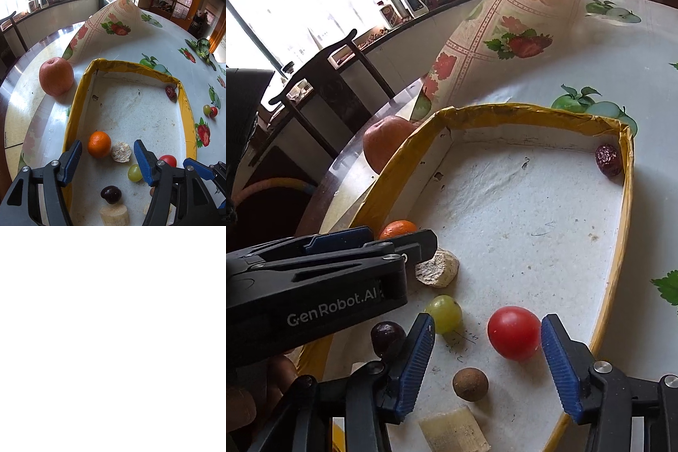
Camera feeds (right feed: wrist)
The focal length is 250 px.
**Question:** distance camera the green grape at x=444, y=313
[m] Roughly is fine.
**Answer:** 0.15 m.

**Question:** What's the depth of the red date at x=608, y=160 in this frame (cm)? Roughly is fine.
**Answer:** 16 cm.

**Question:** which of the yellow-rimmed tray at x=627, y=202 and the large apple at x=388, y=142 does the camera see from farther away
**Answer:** The large apple.

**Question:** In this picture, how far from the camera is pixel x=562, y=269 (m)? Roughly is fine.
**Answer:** 0.15 m.

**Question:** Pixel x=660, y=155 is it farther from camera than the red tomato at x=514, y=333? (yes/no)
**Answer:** Yes.

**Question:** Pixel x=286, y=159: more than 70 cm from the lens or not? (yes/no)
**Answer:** Yes.

